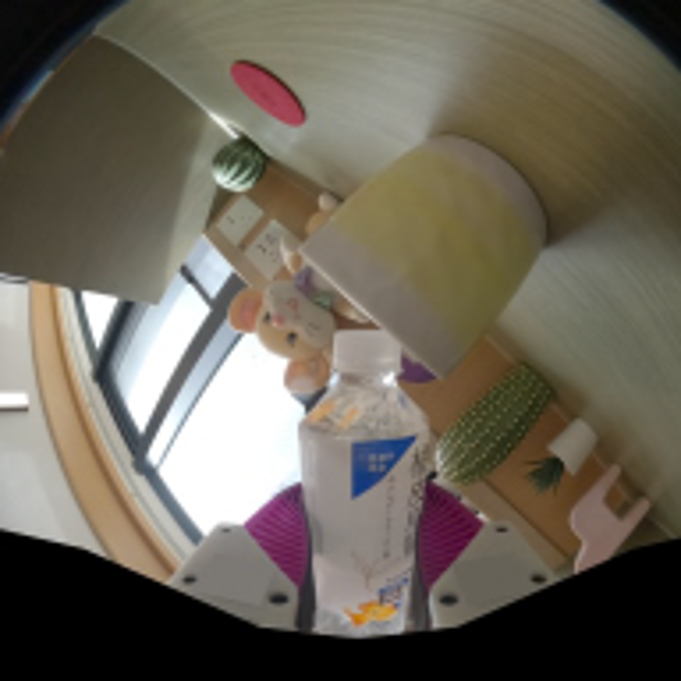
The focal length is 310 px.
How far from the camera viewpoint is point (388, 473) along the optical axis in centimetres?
9.7

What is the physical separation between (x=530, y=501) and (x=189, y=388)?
1.370 metres

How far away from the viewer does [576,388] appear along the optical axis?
0.793ft

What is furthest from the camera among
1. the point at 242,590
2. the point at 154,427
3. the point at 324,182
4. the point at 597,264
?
the point at 154,427

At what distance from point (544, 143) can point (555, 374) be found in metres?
0.284

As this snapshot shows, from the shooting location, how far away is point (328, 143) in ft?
0.752

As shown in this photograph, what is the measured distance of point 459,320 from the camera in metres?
0.118

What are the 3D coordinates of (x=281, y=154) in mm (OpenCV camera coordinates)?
(-88, -270, 385)

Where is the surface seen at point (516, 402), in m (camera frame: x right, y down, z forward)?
(0.217, 0.075, 0.336)

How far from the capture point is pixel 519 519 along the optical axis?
1.257 ft

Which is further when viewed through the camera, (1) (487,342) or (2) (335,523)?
(1) (487,342)

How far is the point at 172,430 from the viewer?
4.584 ft

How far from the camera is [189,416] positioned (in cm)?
141.6

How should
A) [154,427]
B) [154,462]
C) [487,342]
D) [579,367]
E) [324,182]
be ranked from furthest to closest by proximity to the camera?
[154,462]
[154,427]
[487,342]
[324,182]
[579,367]

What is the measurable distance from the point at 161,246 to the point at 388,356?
60.7cm

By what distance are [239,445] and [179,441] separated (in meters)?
0.449

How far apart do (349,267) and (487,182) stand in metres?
0.068

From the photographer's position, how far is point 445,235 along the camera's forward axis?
10.7 cm

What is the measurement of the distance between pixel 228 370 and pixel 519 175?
4.584ft

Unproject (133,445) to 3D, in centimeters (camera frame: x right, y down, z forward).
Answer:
(-128.4, 61.2, 149.5)

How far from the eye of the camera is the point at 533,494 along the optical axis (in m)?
0.382

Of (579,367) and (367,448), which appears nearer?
(367,448)
